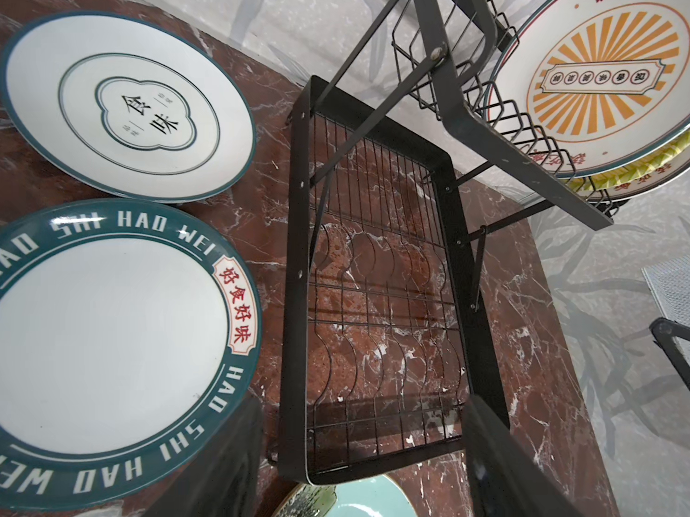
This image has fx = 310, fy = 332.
Query: Which way is the lettered-rim plate located at column 16, row 475 from the gripper, left or right? Answer in a sentence.
Result: To reach the lettered-rim plate located at column 16, row 475, the hand has to go left.
Query: whats the distance gripper tips -> the lettered plate located at column 131, row 110
In m, please. Reply in plain English.
Result: Straight-line range from the fingertips to the lettered plate located at column 131, row 110: 0.356 metres.
Query: vertical gripper-frame offset to the lettered-rim plate located at column 16, row 475? In m, please. Answer in a sentence.
Result: The up/down move of the end effector in its own frame that lines it up with the lettered-rim plate located at column 16, row 475 is 0.108 metres down.
Query: How far forward is the lettered-rim plate located at column 16, row 475, measured from the fingertips along where the gripper points? In m, please. Answer in a sentence.
Result: Only counting the approach direction, the lettered-rim plate located at column 16, row 475 is forward of the fingertip plane by 0.040 metres.
